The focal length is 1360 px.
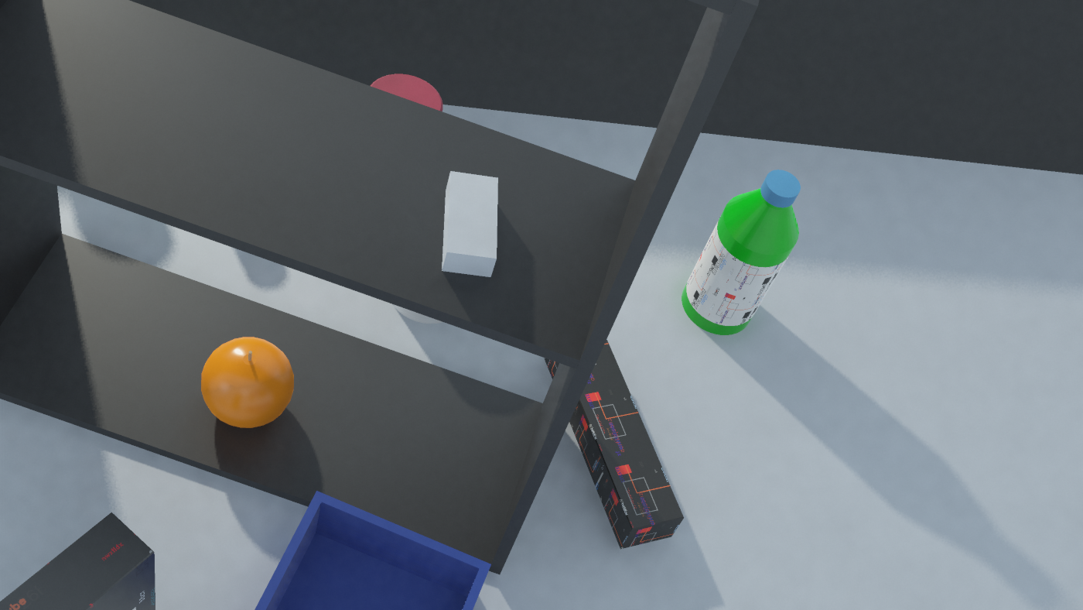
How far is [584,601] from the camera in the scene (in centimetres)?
105.2

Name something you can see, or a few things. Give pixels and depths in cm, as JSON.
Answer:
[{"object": "block", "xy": [470, 224], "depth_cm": 83.4}]

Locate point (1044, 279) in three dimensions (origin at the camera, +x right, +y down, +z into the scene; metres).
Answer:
(0.506, -0.025, 1.368)

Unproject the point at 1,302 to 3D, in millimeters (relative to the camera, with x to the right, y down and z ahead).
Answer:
(-419, -2, 1057)

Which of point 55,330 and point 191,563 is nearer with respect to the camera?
point 191,563

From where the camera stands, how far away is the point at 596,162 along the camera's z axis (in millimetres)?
1328

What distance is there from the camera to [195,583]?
99.3 centimetres

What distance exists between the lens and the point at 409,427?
1098 mm

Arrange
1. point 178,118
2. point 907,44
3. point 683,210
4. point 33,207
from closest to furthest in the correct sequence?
point 178,118 < point 33,207 < point 683,210 < point 907,44

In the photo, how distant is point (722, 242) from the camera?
1.160 metres

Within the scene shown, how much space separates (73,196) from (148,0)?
0.259 metres

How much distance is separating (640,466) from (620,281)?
372 millimetres

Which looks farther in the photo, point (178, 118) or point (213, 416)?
point (213, 416)

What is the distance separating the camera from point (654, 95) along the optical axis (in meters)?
1.478

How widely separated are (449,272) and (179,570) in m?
0.341

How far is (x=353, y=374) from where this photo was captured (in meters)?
1.116

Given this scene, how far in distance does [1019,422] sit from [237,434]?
704 millimetres

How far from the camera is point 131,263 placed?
113.1 centimetres
